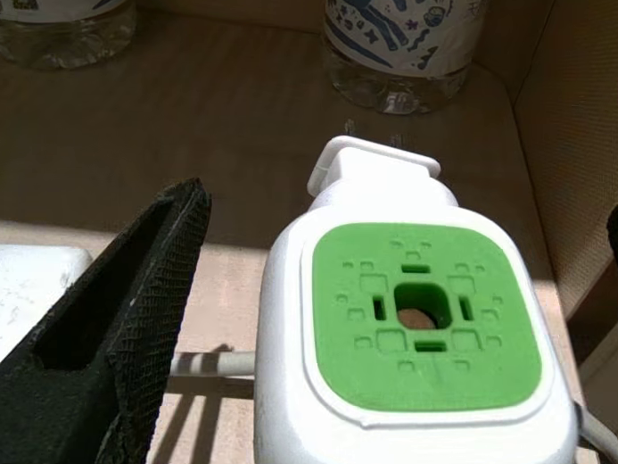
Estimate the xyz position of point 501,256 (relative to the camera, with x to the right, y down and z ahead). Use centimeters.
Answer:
(3.3, 0.4, 9.6)

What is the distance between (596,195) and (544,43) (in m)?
0.094

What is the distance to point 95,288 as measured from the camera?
8.9 centimetres

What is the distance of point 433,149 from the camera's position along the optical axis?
24.0 centimetres

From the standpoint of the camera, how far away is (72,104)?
0.241m

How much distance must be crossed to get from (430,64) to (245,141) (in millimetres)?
81

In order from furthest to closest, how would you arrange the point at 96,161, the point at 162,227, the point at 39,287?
1. the point at 96,161
2. the point at 39,287
3. the point at 162,227

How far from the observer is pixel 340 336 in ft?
0.272

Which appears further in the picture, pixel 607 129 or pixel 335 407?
pixel 607 129

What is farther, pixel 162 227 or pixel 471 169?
pixel 471 169

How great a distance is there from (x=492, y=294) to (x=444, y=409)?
0.022 metres

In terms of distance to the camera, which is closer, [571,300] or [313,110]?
[571,300]

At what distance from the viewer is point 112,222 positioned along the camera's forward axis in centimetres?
19.8

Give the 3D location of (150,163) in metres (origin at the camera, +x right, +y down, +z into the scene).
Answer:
(-0.058, -0.025, 0.220)

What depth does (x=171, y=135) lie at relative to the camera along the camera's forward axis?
23.2 cm

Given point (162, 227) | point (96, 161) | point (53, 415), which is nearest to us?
point (53, 415)

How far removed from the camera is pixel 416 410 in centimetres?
7.6

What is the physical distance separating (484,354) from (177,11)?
262mm

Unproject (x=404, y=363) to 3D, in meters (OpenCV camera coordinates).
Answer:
(0.013, 0.018, 0.081)

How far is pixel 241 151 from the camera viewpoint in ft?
0.749

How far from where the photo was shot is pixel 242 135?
23.5cm

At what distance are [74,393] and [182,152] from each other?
16.3cm

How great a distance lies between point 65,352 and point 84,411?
0.049ft
